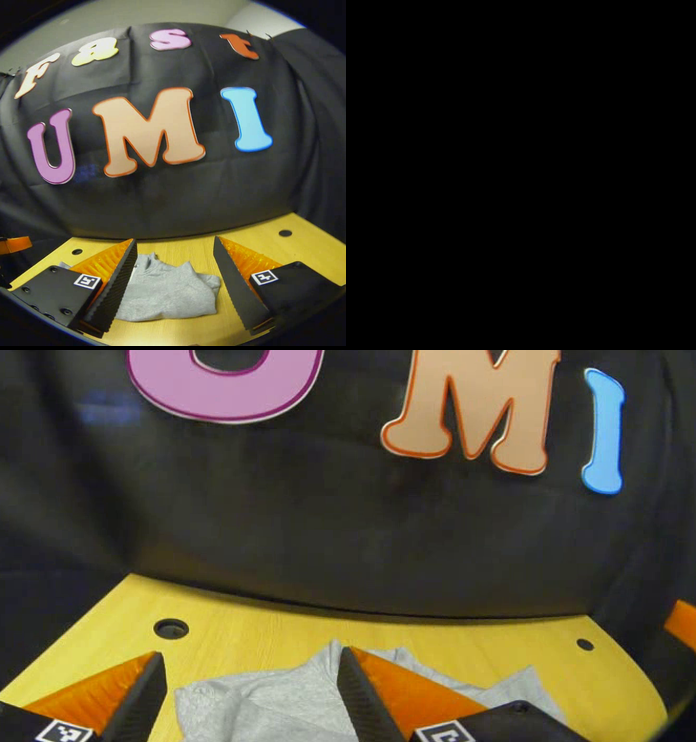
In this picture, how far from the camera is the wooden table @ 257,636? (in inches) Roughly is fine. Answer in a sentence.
The depth at the wooden table @ 257,636 is 19 inches.
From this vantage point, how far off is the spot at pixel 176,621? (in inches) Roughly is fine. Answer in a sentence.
The depth at the spot at pixel 176,621 is 18 inches.
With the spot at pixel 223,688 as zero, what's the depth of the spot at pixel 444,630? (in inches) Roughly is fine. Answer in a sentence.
Measured from the camera, the spot at pixel 444,630 sits behind the spot at pixel 223,688 by 10 inches.
